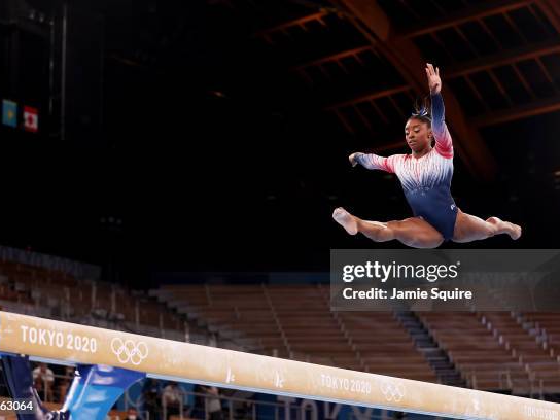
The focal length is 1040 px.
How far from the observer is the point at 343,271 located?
12.7m

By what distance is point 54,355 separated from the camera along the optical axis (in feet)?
24.4

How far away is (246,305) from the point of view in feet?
85.9

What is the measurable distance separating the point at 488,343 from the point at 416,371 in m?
2.01

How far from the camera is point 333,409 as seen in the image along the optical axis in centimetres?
2026

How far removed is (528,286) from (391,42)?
787cm

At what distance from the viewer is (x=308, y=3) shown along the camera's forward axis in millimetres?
22301

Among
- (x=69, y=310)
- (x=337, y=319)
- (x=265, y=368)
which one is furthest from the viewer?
(x=337, y=319)

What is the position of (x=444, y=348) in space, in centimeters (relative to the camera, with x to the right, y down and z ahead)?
(377, 318, 2401)

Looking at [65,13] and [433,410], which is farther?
[65,13]

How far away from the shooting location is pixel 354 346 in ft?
79.2

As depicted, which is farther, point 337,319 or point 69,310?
point 337,319

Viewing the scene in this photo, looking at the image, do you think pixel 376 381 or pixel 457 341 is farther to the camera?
pixel 457 341

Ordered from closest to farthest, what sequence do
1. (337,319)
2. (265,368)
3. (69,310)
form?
(265,368), (69,310), (337,319)

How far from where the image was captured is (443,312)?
2512cm

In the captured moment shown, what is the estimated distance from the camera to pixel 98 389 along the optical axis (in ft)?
25.8

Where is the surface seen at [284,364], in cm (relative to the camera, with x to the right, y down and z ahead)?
(4, 132, 890)

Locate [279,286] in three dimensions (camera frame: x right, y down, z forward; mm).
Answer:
(-13, 2000, 27219)

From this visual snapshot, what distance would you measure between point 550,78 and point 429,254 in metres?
12.5

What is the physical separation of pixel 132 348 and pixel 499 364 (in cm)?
1612

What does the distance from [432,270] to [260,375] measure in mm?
3872

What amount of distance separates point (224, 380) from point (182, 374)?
1.30 feet

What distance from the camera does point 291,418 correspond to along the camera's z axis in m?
21.5
